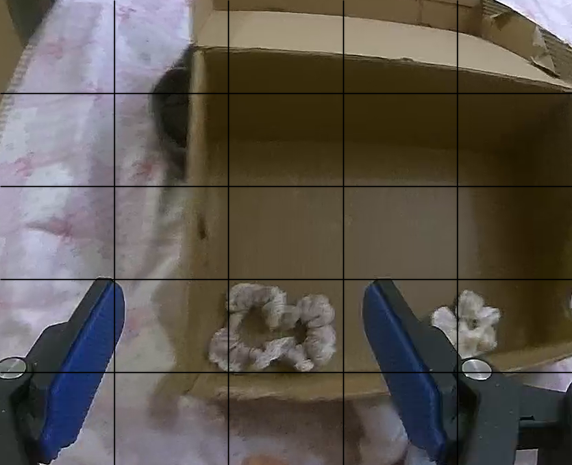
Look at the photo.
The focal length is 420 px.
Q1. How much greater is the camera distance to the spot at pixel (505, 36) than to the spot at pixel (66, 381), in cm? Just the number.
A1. 26.5

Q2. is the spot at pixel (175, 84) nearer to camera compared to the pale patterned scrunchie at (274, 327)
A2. Nope

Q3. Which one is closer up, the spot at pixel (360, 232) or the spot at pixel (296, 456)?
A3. spot at pixel (296, 456)

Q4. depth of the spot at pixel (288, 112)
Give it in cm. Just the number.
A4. 28.0

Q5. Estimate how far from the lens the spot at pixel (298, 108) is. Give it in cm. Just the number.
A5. 27.6

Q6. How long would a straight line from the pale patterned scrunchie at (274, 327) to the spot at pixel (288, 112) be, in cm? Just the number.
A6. 14.4

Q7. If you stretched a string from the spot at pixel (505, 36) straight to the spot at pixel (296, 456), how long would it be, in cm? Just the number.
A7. 39.8

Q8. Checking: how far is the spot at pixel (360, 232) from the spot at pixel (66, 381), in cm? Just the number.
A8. 25.4

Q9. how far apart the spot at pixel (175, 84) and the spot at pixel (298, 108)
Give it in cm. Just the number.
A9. 11.2

